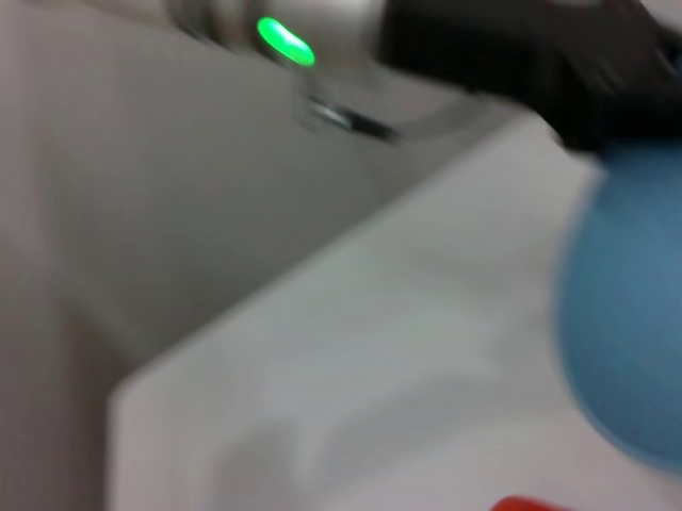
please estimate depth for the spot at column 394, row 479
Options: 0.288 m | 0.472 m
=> 0.472 m
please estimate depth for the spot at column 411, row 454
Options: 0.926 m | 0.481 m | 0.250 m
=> 0.481 m
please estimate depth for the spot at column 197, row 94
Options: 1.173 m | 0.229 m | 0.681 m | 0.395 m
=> 1.173 m
